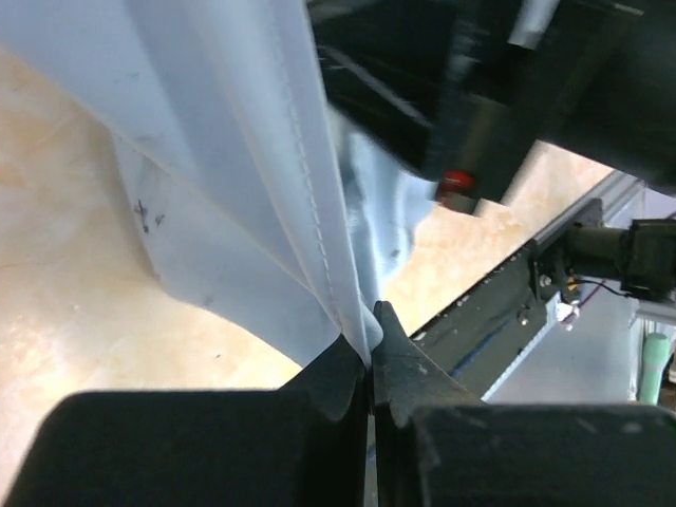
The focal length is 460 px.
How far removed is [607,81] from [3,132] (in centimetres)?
20.7

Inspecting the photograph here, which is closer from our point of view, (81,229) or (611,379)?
(81,229)

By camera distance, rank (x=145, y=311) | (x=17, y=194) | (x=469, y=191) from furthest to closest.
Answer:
(x=145, y=311)
(x=17, y=194)
(x=469, y=191)

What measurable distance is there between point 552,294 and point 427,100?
46.4cm

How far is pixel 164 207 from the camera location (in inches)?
8.05

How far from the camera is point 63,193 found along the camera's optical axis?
0.654ft

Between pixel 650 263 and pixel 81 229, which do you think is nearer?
pixel 81 229

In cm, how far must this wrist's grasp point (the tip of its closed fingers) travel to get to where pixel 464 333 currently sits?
29.7

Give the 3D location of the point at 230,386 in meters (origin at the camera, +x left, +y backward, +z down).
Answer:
(0.061, -0.269, 0.077)

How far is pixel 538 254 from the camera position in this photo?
1.607ft

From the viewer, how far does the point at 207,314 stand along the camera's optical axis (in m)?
0.251

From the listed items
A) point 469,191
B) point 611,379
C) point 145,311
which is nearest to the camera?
point 469,191

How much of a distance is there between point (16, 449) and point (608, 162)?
25.0cm

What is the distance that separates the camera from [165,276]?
0.224 metres

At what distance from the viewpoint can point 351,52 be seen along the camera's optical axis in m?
0.142

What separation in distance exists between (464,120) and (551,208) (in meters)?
0.457

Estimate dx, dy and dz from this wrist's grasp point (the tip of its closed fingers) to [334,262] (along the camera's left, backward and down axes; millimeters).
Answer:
(12, 46, -17)

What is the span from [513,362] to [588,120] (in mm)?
442

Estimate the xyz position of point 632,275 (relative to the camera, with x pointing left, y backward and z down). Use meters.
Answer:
(-0.316, -0.463, 0.023)

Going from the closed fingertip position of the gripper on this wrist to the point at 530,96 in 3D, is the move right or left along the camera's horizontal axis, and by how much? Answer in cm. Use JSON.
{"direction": "right", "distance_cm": 3.1}

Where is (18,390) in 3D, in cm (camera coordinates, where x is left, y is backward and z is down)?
(13.3, -20.0, 5.7)

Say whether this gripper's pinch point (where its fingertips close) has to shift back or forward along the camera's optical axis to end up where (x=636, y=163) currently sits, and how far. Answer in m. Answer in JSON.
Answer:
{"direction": "back", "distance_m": 0.041}

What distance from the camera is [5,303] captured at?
0.192 m

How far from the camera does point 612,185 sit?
2.066 feet

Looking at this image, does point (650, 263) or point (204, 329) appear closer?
point (204, 329)

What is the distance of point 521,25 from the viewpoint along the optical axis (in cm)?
9.6

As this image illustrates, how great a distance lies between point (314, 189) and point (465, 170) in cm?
5.0
